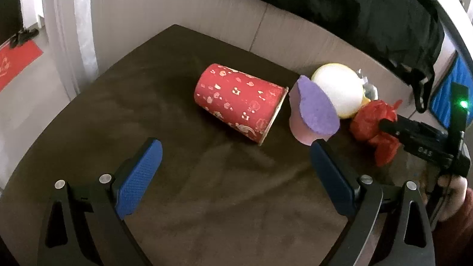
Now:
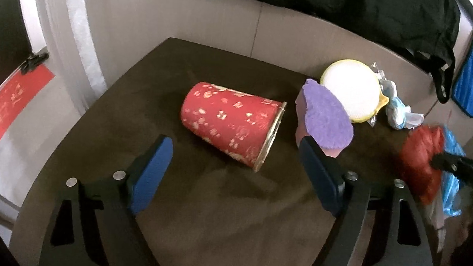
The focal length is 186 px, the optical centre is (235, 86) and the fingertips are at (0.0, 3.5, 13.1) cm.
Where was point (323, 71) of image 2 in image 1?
[314, 70]
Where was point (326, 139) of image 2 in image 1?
[317, 125]
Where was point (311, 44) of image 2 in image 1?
[306, 46]
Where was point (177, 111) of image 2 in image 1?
[189, 88]
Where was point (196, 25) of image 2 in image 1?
[201, 16]
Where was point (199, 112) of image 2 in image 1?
[214, 87]
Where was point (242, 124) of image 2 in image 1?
[254, 99]
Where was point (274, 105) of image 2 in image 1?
[280, 87]
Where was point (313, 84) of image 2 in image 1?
[306, 79]
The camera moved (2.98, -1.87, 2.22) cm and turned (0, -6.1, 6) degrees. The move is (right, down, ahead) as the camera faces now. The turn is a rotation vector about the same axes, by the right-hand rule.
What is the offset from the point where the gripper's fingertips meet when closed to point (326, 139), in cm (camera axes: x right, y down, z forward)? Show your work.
In image 1: (317, 125)
Lens distortion: too large to triangulate
Estimated depth ≈ 17.0 cm
Right of the camera ≈ 9.4 cm
Down from the camera ≈ 5.5 cm
From the fingertips = (right, down, depth) − fingertips = (9.4, 5.5, 17.0) − (0.0, 3.5, 13.1) = (9.4, 2.0, 3.9) cm
If I closed now, would that point be between the fingertips? no
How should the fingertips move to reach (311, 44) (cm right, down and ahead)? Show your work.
In image 1: (306, 46)
Lens distortion: too large to triangulate
Estimated depth ≈ 27.5 cm
Right of the camera ≈ 12.2 cm
Down from the camera ≈ -6.7 cm
From the fingertips = (right, down, depth) − fingertips = (12.2, -6.7, 27.5) − (0.0, 3.5, 13.1) = (12.2, -10.2, 14.4) cm
If I closed now, would that point be between the fingertips? no
